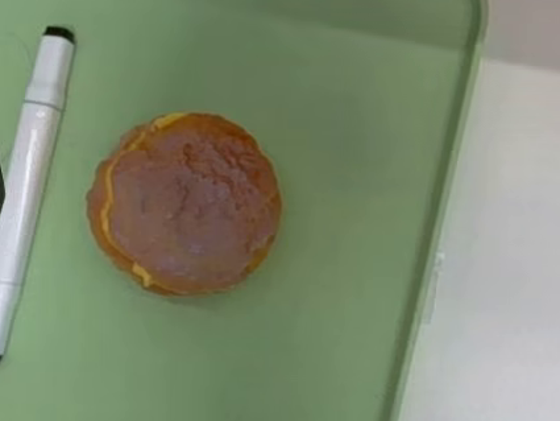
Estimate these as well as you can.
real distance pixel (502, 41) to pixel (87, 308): 21.5 cm
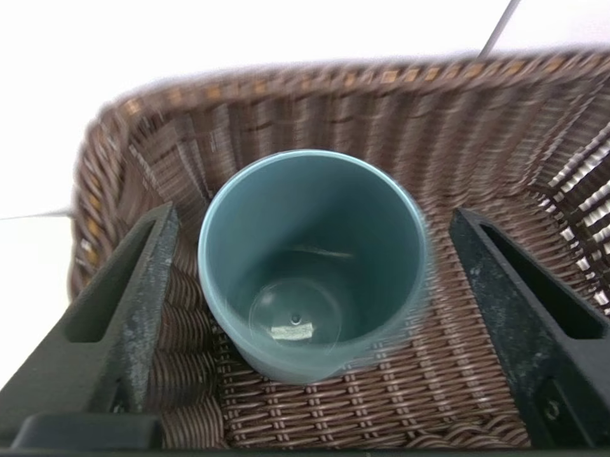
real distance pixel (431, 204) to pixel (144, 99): 19.3 cm
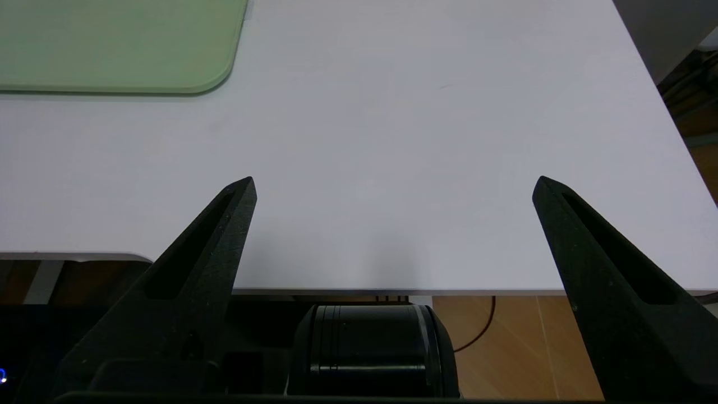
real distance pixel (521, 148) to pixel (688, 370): 26.7 cm
